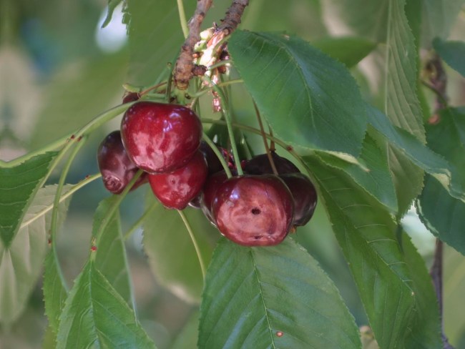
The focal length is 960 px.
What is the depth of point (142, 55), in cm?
40.6
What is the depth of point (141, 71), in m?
0.407
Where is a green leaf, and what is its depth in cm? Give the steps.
Position in the image: (301, 91)
Edges: (234, 33), (360, 144)
Apparent size = sqrt((360 - 234)^2 + (144 - 33)^2) = 168 px
Real size ≈ 4.9 cm
Depth = focal length * real size / apparent size = 960 * 4.9 / 168 = 28.0 cm
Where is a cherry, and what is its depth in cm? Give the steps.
Position in the image: (253, 209)
Edges: (212, 204), (292, 216)
Apparent size = sqrt((292 - 212)^2 + (216 - 204)^2) = 81 px
Real size ≈ 2.5 cm
Depth = focal length * real size / apparent size = 960 * 2.5 / 81 = 29.6 cm
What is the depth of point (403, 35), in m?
0.361
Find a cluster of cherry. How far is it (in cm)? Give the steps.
Position in the image: (204, 174)
Edges: (110, 134), (307, 219)
Apparent size = sqrt((307 - 110)^2 + (219 - 134)^2) = 215 px
Real size ≈ 6.7 cm
Depth = focal length * real size / apparent size = 960 * 6.7 / 215 = 29.9 cm
